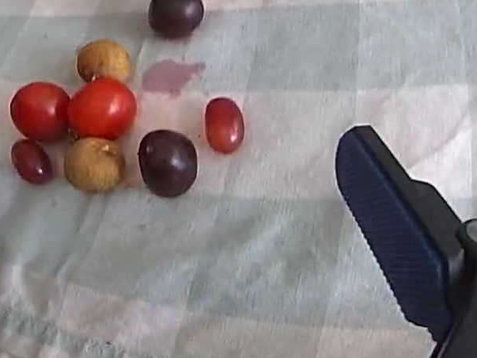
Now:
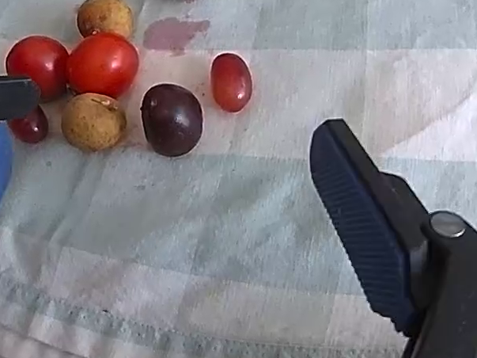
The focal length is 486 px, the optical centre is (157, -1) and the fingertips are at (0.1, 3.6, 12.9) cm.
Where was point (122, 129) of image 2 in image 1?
[121, 172]
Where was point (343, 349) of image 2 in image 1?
out of view
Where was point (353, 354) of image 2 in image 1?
out of view
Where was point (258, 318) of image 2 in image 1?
[249, 349]
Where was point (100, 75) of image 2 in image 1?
[100, 120]
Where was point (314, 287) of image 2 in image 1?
[302, 320]
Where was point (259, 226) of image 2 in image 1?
[250, 264]
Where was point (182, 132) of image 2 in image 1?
[177, 174]
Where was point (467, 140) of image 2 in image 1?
[453, 177]
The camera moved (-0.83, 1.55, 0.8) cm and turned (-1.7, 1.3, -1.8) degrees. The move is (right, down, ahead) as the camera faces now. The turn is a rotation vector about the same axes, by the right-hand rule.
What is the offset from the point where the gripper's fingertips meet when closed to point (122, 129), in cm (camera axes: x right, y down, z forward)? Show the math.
Match in image 1: (121, 172)
Lens distortion: too large to triangulate
Depth by eye ≈ 20.4 cm
Right of the camera = (x - centre x) * depth / focal length = (122 - 157) * 20.4 / 486 = -1.5 cm
Down from the camera = (y - centre y) * depth / focal length = (129 - (-1)) * 20.4 / 486 = 5.5 cm
Offset = (right, down, depth) - fingertips = (-1.5, 5.5, 20.4) - (0.1, 3.6, 12.9) = (-1.6, 1.9, 7.5) cm
If I closed now, would that point be between the fingertips? no
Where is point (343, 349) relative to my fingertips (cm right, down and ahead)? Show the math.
Match in image 1: out of view, so can't triangulate
Depth by eye ≈ 12.0 cm
Right of the camera ≈ 6.1 cm
Down from the camera ≈ 11.5 cm
Offset = (right, down, depth) - fingertips = (6.1, 11.5, 12.0) - (0.1, 3.6, 12.9) = (6.0, 7.9, -0.9) cm
If I closed now, would that point be between the fingertips? no
